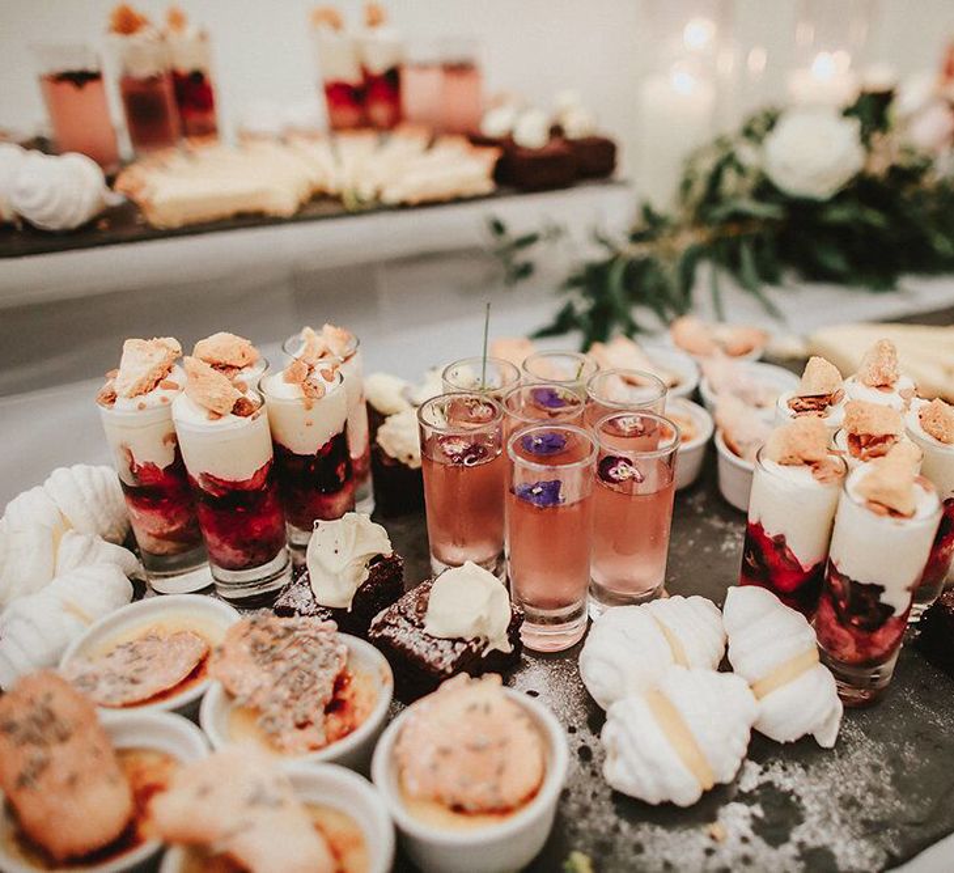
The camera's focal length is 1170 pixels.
Estimate which is larger: the cream-filled dessert seen at <876, 571> or the small white bowl seen at <338, 749>.
Larger one: the cream-filled dessert.
What size is the white meringue cookie seen at <781, 668> along its longest edge?
It comes to about 3.0 in.
Do you know how wide the dark chocolate cake slice seen at <433, 651> is?
About 1.8 in, judging by the image.
What is the longest dimension of the layered dessert glass seen at <155, 463>?
4.5 in, roughly.
Measure the width of the shot glass with pink drink seen at <551, 532> from the image.
Around 1.4 in, I'd say.
